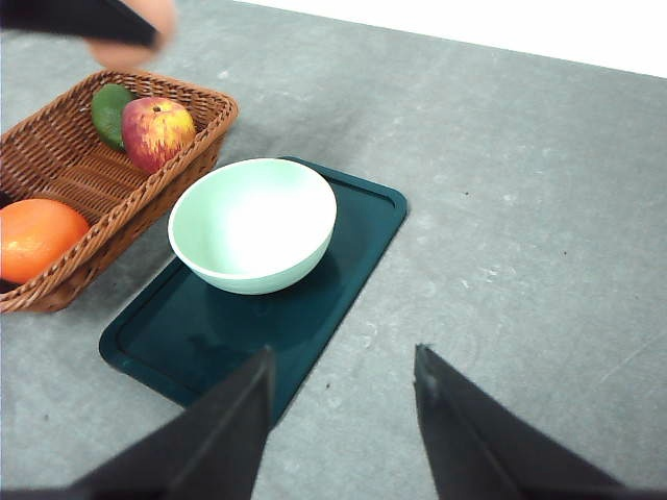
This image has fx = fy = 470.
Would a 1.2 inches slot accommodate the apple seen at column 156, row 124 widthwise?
no
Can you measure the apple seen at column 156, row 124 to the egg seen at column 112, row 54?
9.1 inches
